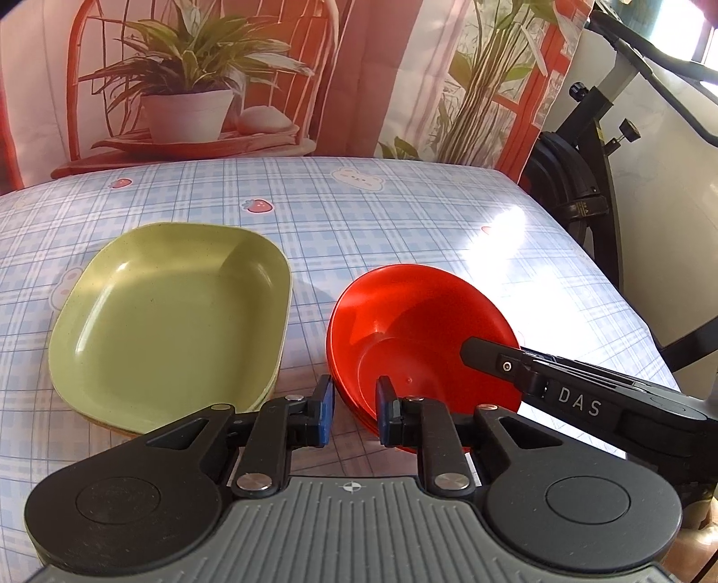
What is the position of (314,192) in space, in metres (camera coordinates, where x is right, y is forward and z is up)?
(-0.042, 0.357, 0.122)

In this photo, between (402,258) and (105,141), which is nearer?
(402,258)

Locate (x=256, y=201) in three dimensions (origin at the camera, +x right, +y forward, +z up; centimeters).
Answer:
(-9.9, 32.6, 10.5)

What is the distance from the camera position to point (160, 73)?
331 mm

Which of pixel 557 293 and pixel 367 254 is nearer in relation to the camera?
pixel 367 254

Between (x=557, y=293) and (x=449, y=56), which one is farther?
(x=449, y=56)

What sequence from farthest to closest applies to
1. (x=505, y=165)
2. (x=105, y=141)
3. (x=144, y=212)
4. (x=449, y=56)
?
(x=505, y=165)
(x=449, y=56)
(x=105, y=141)
(x=144, y=212)

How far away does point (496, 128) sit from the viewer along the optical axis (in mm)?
580

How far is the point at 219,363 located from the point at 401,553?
6.77 inches

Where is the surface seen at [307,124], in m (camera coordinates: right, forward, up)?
(-0.075, 0.501, 0.297)

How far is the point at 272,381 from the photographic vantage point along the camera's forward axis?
15.1 centimetres

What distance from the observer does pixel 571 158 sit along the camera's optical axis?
63.9 cm

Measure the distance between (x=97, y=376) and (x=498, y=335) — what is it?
0.25 metres

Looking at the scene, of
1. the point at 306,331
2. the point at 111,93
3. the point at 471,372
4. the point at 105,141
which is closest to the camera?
the point at 471,372

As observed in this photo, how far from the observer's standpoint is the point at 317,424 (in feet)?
0.31

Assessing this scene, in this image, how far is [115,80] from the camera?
0.30 meters

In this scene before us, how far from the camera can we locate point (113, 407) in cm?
14.9

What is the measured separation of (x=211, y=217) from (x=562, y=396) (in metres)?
0.31

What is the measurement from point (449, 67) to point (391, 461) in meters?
0.60

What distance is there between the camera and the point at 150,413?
0.16 metres

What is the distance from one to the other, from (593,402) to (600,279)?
0.41 meters

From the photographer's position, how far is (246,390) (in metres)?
0.18

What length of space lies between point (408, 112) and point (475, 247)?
1.089ft
